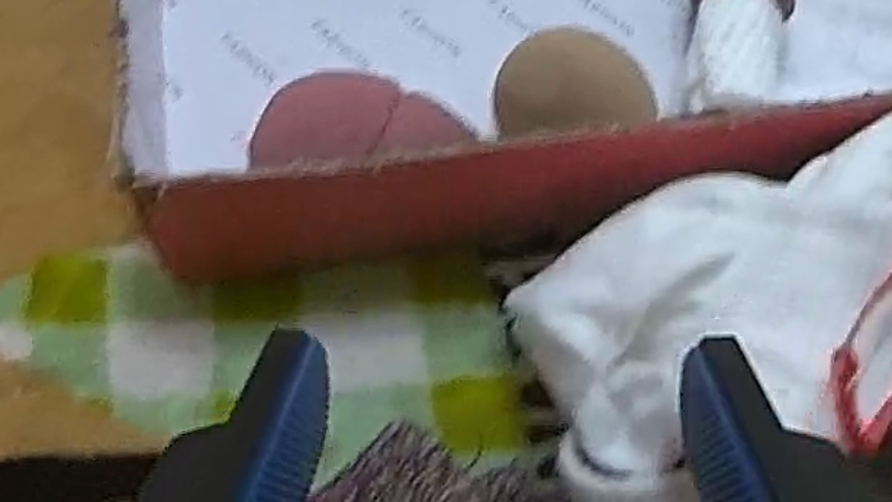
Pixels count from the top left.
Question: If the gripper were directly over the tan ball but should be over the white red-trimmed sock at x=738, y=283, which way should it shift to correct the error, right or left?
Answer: Right

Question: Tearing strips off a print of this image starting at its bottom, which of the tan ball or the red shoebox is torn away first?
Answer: The red shoebox

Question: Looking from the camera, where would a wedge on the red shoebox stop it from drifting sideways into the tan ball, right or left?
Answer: Right

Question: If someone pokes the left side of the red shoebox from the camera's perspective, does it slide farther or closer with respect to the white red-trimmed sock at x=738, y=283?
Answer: Closer

